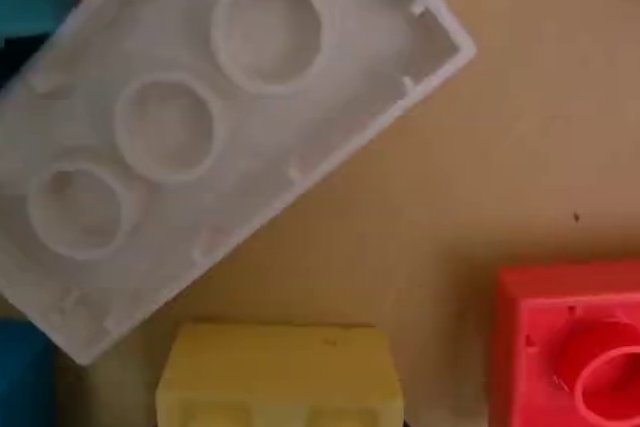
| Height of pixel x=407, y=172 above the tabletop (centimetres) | 0 |
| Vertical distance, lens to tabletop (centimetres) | 8 |
